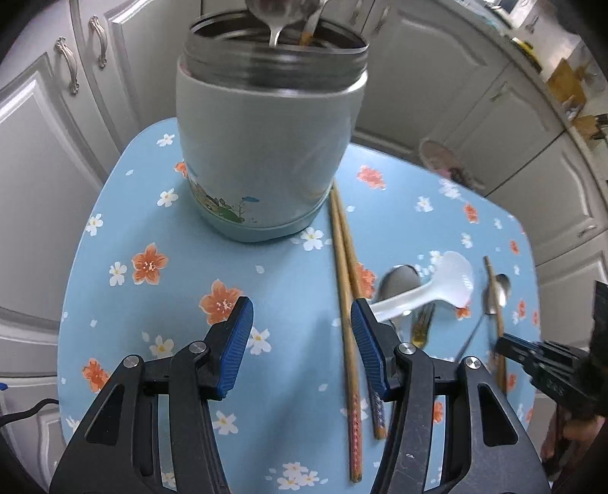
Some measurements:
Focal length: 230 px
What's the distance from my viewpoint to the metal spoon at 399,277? It's roughly 16.0 centimeters from the lens.
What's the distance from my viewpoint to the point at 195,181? It's roughly 11.9 centimeters from the lens.
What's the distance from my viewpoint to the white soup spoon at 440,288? It's roughly 16.6 centimeters from the lens.
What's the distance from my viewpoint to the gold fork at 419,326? It's roughly 16.3 centimeters from the lens.
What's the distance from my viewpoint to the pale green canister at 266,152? It's roughly 8.9 centimeters from the lens.
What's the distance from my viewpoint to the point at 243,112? It's roughly 7.1 centimeters from the lens.
